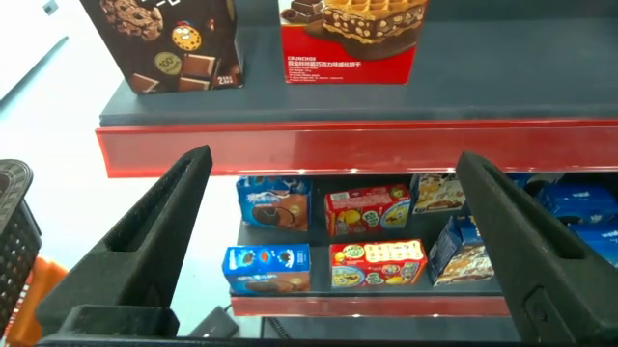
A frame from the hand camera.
<question>Need to know if the spot at (591, 142) is further from the camera than the spot at (75, 203). True or false?</question>
<answer>false</answer>
<question>From the camera's viewpoint, is the spot at (371, 292) closer in than the spot at (121, 235)? True or false?</question>
<answer>false</answer>
<question>Depth reading at the spot at (567, 113)? I need it in mm. Roughly is fine. Don't use digits.</question>
<answer>two hundred twenty-five millimetres</answer>
<question>I'm trying to figure out if the spot at (471, 255) or the spot at (307, 166) is closer to the camera. Which?</question>
<answer>the spot at (307, 166)</answer>
